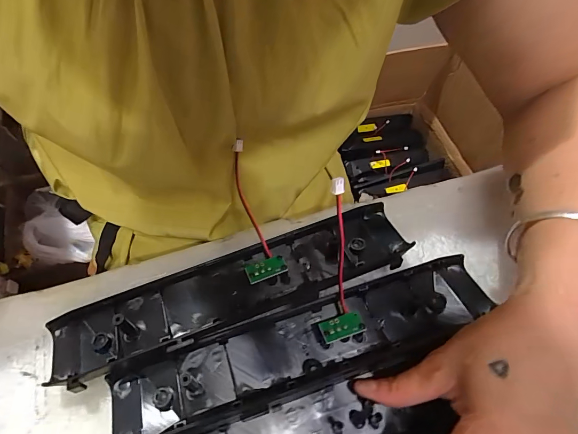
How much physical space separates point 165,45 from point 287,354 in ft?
0.70

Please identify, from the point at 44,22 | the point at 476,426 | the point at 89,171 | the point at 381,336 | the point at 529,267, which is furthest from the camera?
the point at 89,171

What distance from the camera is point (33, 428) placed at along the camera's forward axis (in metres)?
0.21

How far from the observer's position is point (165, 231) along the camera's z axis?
0.991 feet

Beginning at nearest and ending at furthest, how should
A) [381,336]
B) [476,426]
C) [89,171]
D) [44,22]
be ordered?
[44,22] → [476,426] → [381,336] → [89,171]

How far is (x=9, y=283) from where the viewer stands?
0.88 m

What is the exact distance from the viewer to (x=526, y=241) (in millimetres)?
241

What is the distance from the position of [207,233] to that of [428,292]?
0.19 meters

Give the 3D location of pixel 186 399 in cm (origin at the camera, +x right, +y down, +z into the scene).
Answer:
(-7.2, 12.6, 22.5)

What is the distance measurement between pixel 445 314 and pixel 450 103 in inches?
36.43

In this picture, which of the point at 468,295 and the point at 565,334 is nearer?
the point at 565,334

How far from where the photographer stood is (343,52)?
0.687 feet

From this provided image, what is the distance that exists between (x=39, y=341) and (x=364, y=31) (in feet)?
1.03

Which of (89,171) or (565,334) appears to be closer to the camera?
(565,334)

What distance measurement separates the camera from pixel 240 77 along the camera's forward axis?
0.19 meters

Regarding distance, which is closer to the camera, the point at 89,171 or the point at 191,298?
the point at 191,298

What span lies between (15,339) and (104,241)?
0.489 ft

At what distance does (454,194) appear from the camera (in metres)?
0.32

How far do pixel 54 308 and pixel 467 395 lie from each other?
0.29 metres

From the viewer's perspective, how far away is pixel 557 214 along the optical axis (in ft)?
0.75

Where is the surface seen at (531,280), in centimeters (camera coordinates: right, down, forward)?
(13.6, 3.6, 20.9)

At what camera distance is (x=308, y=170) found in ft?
1.08

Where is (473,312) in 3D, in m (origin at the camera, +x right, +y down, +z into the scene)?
(0.128, 0.067, 0.253)
